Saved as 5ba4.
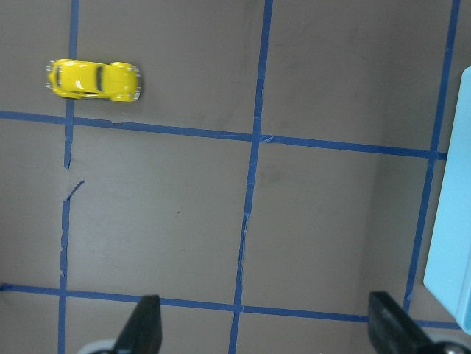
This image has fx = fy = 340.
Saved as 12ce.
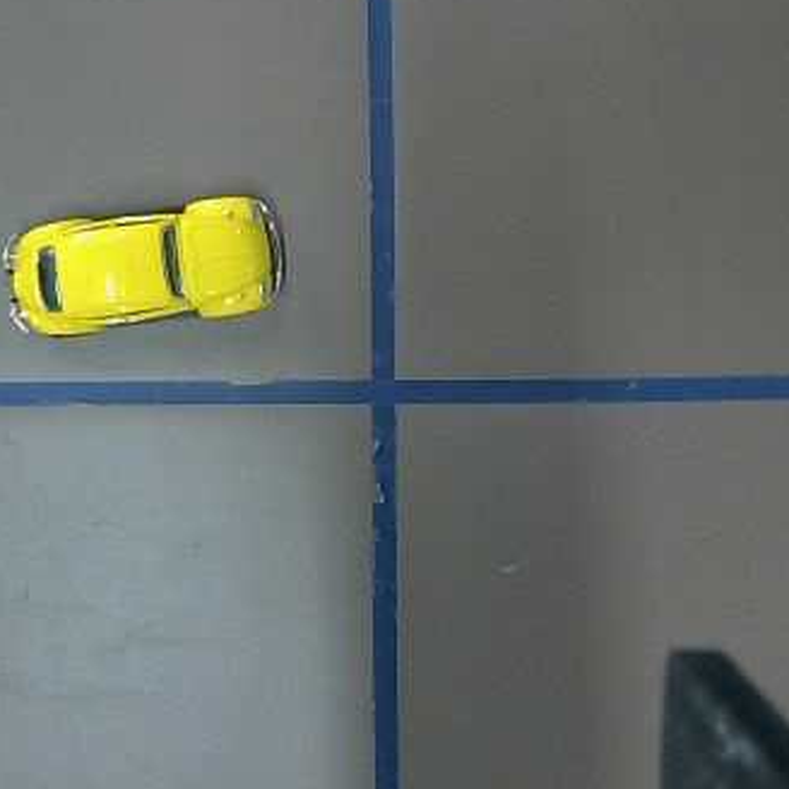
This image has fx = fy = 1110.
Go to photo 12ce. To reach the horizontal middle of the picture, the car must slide right.
